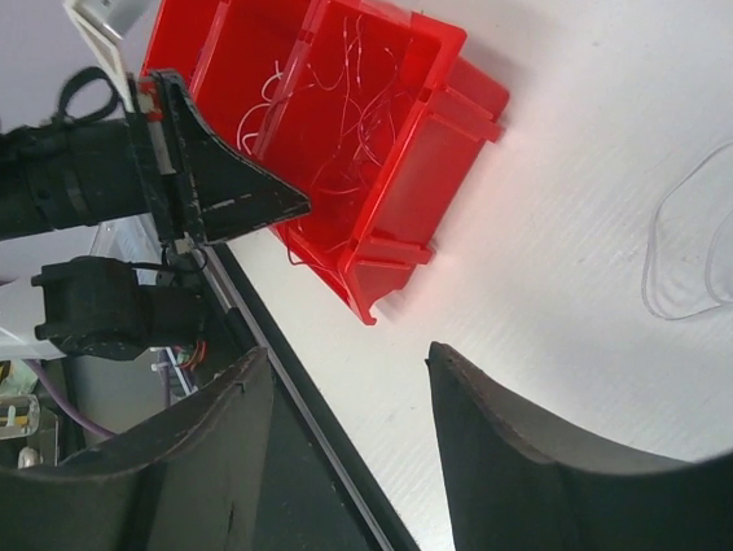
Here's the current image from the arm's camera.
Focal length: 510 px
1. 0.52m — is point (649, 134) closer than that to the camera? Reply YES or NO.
YES
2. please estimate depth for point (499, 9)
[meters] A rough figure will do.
~0.33m
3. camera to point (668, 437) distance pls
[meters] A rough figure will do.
~0.24m
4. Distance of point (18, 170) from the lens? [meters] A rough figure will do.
~0.25m
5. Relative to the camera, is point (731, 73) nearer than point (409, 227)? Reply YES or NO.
YES
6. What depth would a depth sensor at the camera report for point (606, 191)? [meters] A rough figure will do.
~0.27m
